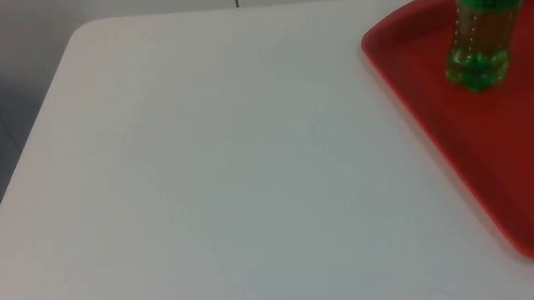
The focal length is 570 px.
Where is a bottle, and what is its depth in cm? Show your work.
Position in the image: (478, 58)
Edges: (454, 30), (509, 38)
Size in the image = √((509 − 454)² + (38 − 30)²) = 56 px
Actual size ≈ 5.2 cm
Distance from the camera = focal length × actual size / size in the image = 570 × 5.2 / 56 = 52.9 cm
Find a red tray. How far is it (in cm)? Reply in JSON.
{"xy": [515, 138], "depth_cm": 55.0}
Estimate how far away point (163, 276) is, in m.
0.481
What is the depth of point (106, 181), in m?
0.559
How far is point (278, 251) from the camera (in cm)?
48.8
